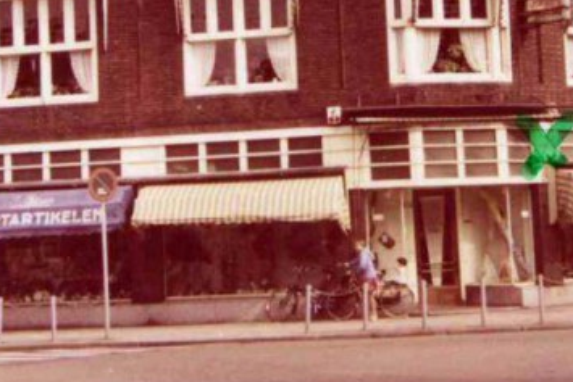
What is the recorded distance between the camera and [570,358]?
17999mm

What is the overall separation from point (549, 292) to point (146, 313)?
810 centimetres

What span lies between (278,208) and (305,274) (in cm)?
180

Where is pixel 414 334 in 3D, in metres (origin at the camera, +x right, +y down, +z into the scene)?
(2.06, 2.32, 25.52)

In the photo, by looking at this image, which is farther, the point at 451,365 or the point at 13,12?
the point at 13,12

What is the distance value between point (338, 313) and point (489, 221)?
4182mm

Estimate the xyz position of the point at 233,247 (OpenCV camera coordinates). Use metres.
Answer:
(-1.08, 1.14, 31.73)

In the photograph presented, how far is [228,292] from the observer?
3164 cm

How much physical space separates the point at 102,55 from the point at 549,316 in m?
10.7

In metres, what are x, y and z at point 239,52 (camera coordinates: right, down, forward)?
(-0.95, -2.82, 31.57)

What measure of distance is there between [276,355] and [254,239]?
10.3 meters

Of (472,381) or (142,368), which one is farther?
(142,368)

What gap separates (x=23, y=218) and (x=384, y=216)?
7321 millimetres

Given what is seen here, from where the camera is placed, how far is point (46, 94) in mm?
32491

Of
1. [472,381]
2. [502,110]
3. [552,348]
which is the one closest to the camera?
[472,381]

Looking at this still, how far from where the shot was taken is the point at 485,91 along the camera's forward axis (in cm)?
3118

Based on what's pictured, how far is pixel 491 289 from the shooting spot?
3111 cm

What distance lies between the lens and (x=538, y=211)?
31.7m

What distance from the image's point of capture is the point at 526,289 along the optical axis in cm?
3094

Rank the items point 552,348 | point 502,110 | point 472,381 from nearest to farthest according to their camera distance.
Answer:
point 472,381
point 552,348
point 502,110

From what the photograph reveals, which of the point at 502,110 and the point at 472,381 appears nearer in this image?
the point at 472,381

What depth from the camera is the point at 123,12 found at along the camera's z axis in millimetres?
32042

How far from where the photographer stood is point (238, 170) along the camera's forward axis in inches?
1244
